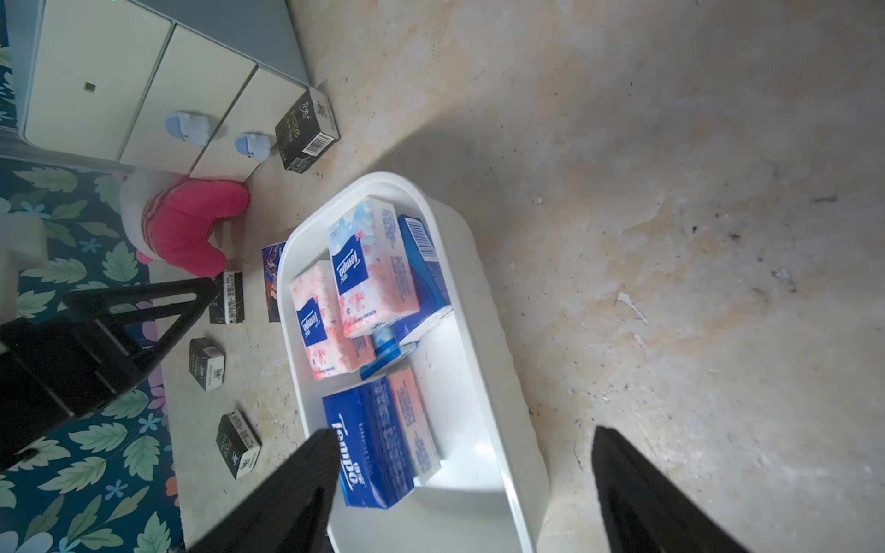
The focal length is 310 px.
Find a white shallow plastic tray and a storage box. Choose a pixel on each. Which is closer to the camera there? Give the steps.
White shallow plastic tray: at (477, 508), depth ≈ 22.6 cm
Storage box: at (207, 358), depth ≈ 42.6 cm
Comparison: 22.6 < 42.6
Closer: white shallow plastic tray
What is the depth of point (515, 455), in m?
0.16
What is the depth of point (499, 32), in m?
0.21
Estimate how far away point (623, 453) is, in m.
0.08
